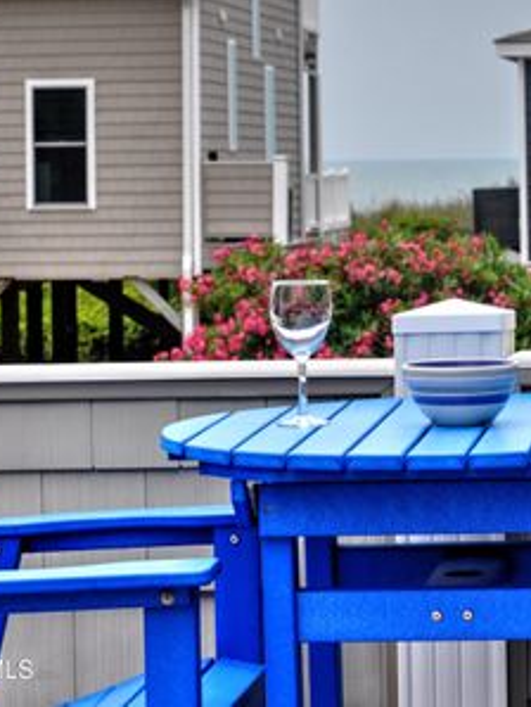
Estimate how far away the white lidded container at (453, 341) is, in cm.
460.5
